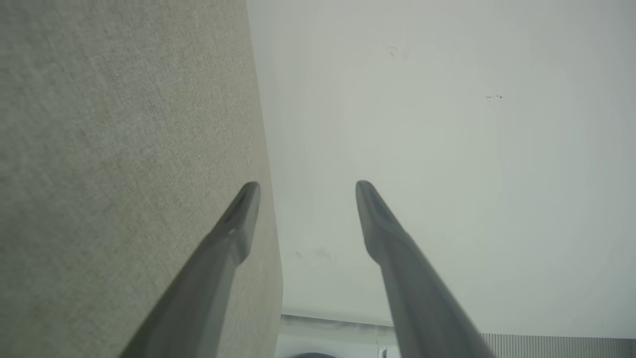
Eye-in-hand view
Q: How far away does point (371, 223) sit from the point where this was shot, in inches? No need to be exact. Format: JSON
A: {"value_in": 3}
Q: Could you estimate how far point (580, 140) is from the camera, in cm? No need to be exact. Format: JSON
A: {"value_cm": 59}
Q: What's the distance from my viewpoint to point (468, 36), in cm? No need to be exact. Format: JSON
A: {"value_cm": 49}
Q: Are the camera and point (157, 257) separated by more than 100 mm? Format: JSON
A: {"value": true}
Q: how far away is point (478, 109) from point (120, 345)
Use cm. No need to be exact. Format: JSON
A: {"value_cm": 72}
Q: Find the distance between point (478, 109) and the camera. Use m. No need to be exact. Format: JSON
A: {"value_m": 0.58}
